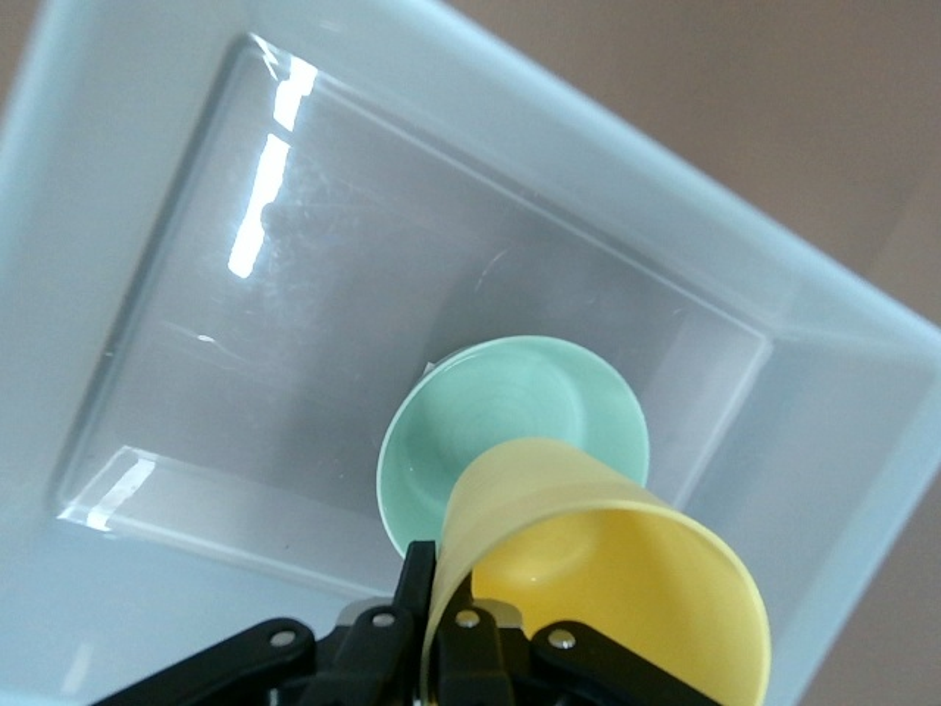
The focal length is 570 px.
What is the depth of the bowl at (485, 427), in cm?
23.7
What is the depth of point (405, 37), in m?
0.199
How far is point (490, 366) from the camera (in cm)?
25.2
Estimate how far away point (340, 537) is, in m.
0.279
